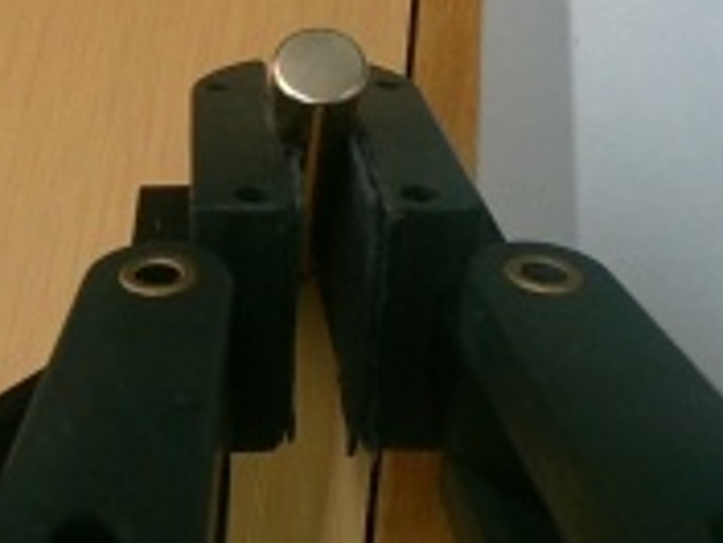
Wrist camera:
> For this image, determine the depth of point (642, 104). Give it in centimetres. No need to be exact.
Point (642, 104) sits about 13 centimetres away.
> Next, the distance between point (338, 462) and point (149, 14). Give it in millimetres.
That's roughly 67 millimetres.
